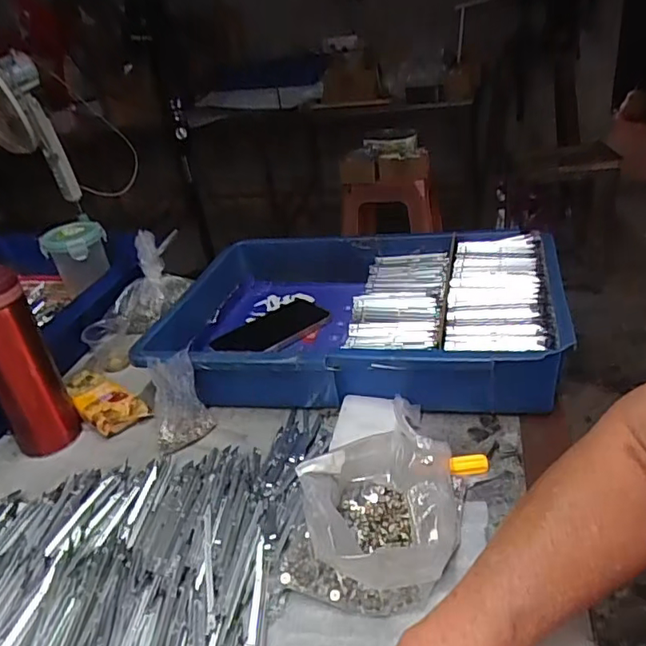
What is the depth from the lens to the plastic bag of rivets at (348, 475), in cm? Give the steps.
Edges: (362, 397), (362, 613)
Real size across the line of sight ≈ 16.1 cm
Size in the image = 613 - 397 = 216 px
Focal length ≈ 560 px
Depth = focal length * real size / size in the image = 560 * 16.1 / 216 = 41.7 cm
